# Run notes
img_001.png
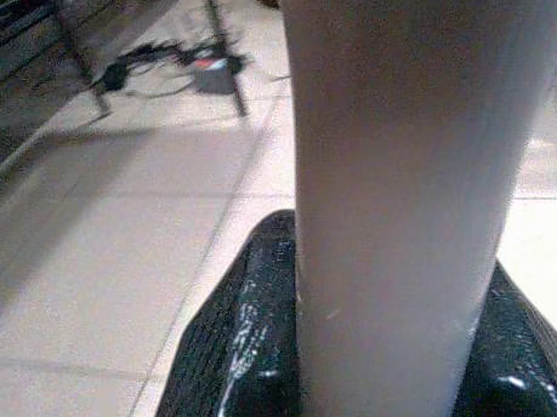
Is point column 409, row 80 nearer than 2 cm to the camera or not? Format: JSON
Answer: {"estimate": false}
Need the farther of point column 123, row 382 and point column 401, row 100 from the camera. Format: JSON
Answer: {"estimate": "point column 123, row 382"}
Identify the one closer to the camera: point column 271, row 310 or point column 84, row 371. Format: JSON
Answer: {"estimate": "point column 271, row 310"}
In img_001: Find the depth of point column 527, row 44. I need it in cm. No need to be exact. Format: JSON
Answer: {"estimate_cm": 4}
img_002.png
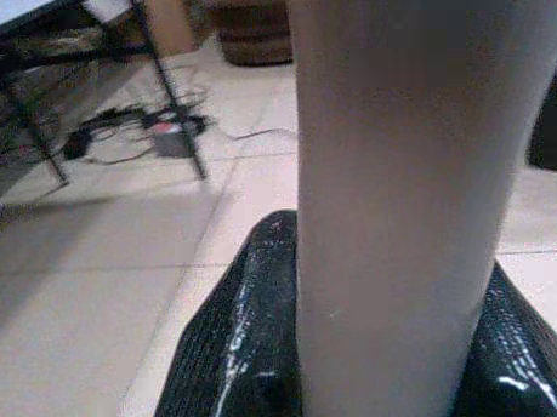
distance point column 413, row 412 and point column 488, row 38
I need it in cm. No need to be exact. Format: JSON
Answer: {"estimate_cm": 4}
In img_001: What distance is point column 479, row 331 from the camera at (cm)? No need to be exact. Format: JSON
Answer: {"estimate_cm": 6}
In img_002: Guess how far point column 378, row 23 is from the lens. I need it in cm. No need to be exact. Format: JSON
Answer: {"estimate_cm": 5}
